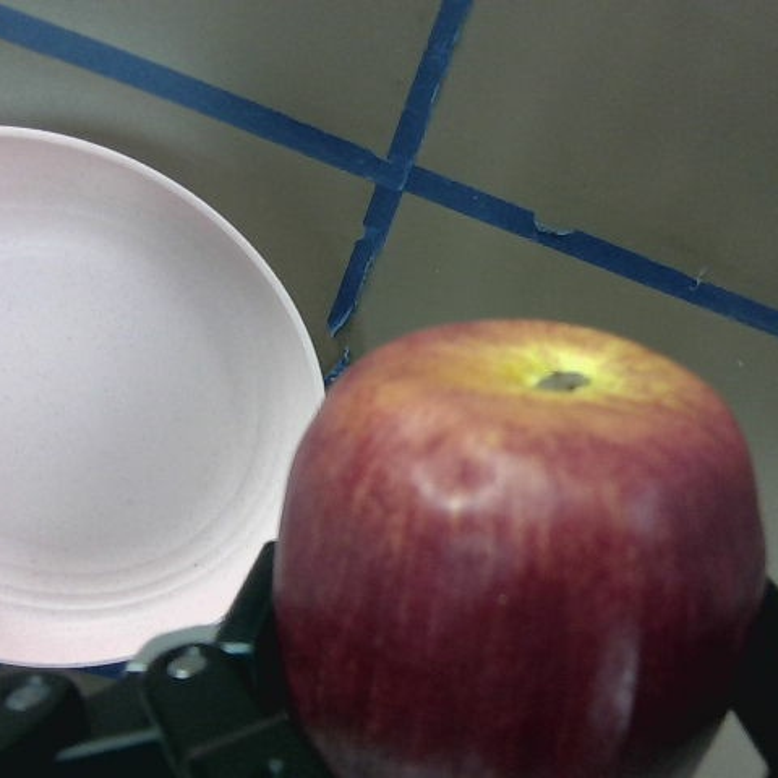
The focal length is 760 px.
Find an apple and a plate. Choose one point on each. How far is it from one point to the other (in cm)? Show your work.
Apple: pixel (519, 568), depth ≈ 9.6 cm
Plate: pixel (115, 384), depth ≈ 28.5 cm
Gap in the image plane ≈ 13.4 cm
Depth gap = 28.5 - 9.6 = 18.9 cm
Total distance = √(gap in the image plane² + depth gap²) = √(13.4² + 18.9²) = 23.2 cm
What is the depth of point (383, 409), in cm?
11.1
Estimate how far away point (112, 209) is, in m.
0.258
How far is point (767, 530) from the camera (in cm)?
34.9
